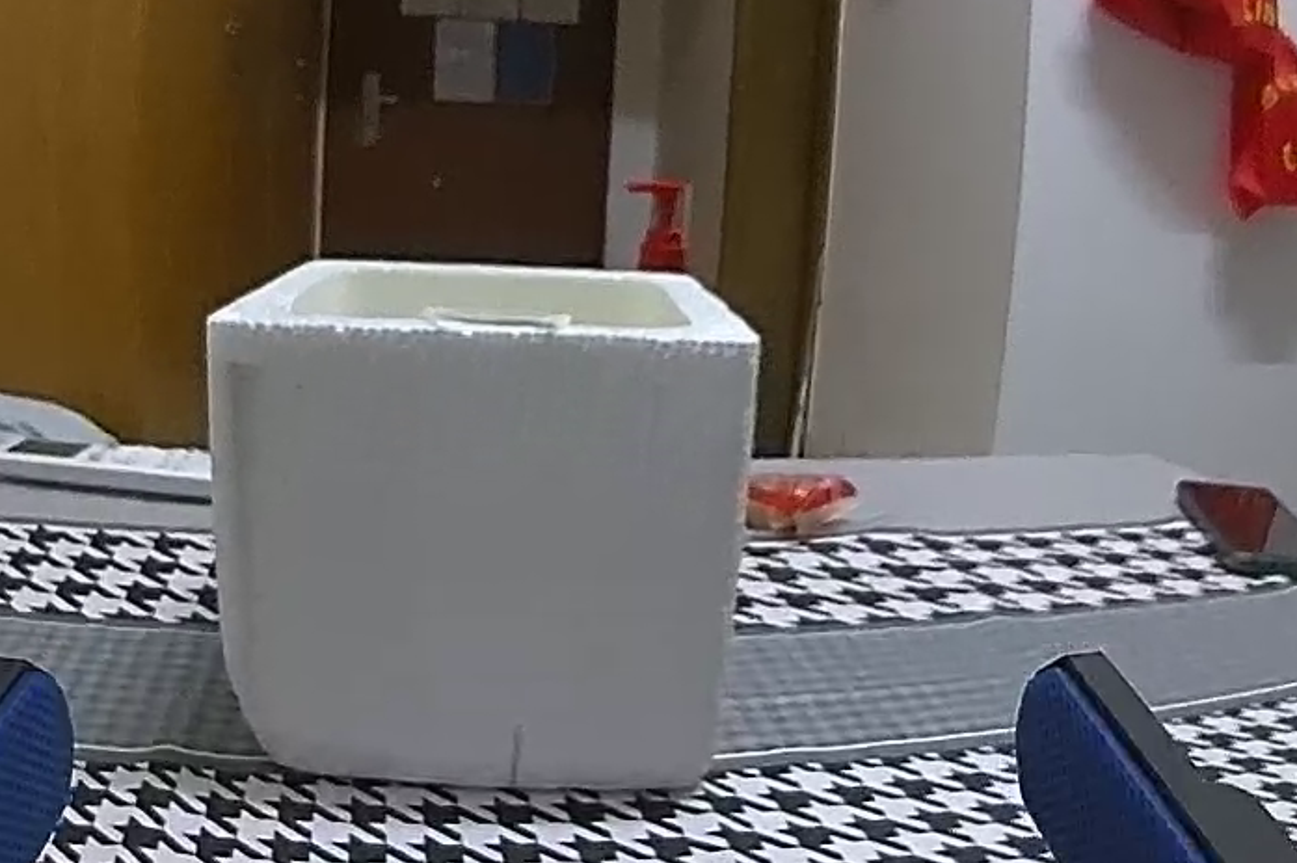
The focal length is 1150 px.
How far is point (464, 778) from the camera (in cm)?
37.2
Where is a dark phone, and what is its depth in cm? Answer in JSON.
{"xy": [1251, 532], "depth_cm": 61.6}
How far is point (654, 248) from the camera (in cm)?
62.4
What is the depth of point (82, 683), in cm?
42.2
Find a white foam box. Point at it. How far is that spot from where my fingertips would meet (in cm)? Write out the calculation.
Where the fingertips would meet: at (538, 629), depth ≈ 13.1 cm
White foam box: at (475, 482), depth ≈ 35.4 cm
Forward = object depth − fingertip depth = 35.4 − 13.1 = 22.3 cm
Right of the fingertips ≈ -2.0 cm
Down from the fingertips ≈ 1.2 cm
Total distance = √(forward² + right² + down²) = √(22.3² + (-2.0)² + 1.2²) = 22.4 cm
